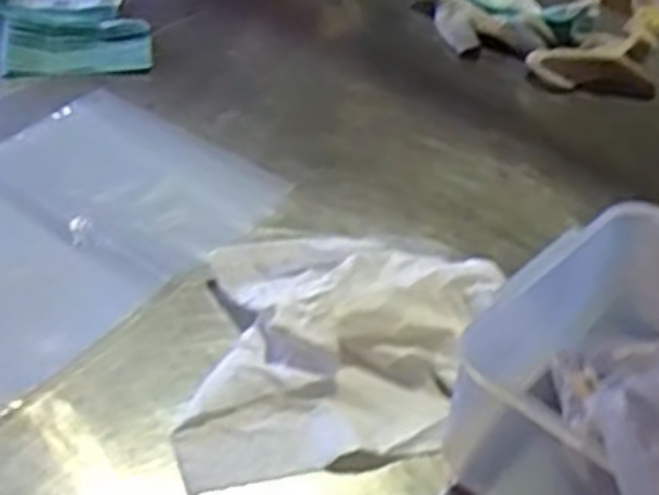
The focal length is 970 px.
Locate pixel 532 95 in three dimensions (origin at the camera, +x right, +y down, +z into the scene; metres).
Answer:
(0.220, -0.166, 1.071)

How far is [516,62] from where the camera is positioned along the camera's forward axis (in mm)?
1094

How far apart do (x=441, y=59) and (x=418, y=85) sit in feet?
0.129

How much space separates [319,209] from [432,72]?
0.328 metres

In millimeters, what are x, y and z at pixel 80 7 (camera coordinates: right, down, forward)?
(-276, -266, 1053)

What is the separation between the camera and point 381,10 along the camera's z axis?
140.2 centimetres

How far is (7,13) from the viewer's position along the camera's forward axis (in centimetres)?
102.1

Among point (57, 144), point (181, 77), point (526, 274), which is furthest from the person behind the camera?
point (181, 77)

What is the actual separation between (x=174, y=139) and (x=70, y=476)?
15.39 inches

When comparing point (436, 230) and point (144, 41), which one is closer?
point (436, 230)

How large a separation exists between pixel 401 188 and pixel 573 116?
0.247 metres

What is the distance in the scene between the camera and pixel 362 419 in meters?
0.677

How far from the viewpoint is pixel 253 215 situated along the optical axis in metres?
0.836

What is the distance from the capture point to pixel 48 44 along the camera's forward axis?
98.5 cm

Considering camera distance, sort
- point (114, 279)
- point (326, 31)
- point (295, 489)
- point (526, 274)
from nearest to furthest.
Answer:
1. point (526, 274)
2. point (295, 489)
3. point (114, 279)
4. point (326, 31)

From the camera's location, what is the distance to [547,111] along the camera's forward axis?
1.055 metres

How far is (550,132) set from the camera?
3.399ft

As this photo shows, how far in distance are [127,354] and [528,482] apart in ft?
1.011

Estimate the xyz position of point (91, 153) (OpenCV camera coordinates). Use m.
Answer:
(-0.216, -0.085, 0.869)

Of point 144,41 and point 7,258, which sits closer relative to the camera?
point 7,258

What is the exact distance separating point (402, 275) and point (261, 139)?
251 mm

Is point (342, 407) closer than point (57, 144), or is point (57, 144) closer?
point (342, 407)

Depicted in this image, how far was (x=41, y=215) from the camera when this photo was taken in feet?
2.619
